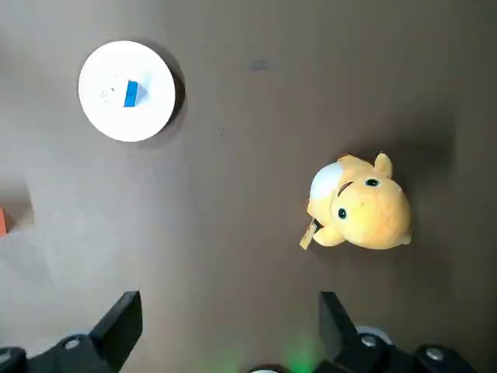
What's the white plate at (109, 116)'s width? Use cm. ~19.2 cm
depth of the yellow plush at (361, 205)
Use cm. ~40.8 cm
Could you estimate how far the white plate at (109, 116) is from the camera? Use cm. ~58.6 cm
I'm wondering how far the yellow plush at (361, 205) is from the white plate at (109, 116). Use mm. ~491 mm
